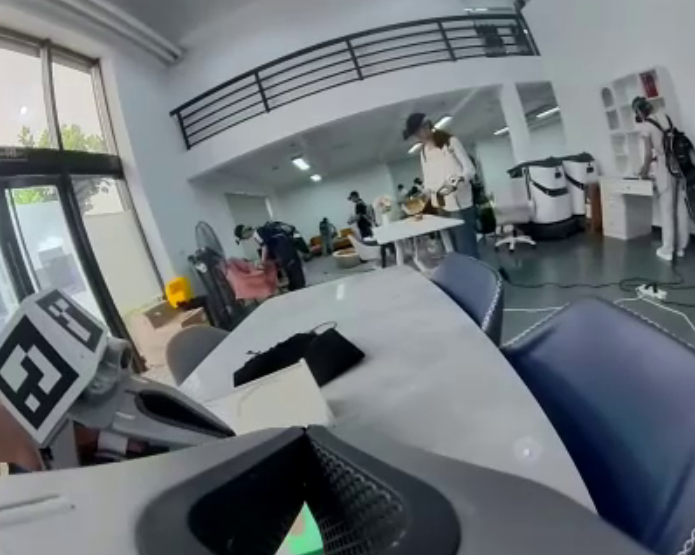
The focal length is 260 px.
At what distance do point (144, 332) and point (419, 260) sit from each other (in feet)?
9.32

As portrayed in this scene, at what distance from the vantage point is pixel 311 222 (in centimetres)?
561.7

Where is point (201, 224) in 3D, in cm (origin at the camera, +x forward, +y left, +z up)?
(278.9, 168.0, 65.1)

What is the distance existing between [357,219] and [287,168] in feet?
5.57

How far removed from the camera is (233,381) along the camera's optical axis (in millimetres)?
510

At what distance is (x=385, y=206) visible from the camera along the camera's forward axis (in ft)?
8.13

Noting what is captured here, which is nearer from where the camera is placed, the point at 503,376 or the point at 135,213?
the point at 503,376

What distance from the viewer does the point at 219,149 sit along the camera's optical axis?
3550mm

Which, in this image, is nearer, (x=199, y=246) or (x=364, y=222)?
(x=199, y=246)

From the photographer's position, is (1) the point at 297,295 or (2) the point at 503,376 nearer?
(2) the point at 503,376

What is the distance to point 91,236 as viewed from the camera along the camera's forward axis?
2.15 metres

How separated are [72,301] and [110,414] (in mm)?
94

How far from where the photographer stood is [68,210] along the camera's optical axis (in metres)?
1.85

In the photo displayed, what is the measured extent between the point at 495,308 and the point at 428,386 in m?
0.23

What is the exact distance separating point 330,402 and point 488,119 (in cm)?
560.7

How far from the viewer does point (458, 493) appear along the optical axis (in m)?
0.06

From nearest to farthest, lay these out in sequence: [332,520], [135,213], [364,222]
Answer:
[332,520]
[135,213]
[364,222]

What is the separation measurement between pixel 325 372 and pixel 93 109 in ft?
14.97

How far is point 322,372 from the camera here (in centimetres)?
45.5

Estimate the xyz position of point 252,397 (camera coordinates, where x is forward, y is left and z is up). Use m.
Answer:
(0.327, 0.129, -0.166)

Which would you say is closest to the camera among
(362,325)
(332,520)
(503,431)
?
(332,520)

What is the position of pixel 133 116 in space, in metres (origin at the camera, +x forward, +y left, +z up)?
(2.627, 2.796, 2.292)

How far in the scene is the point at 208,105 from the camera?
3.39m
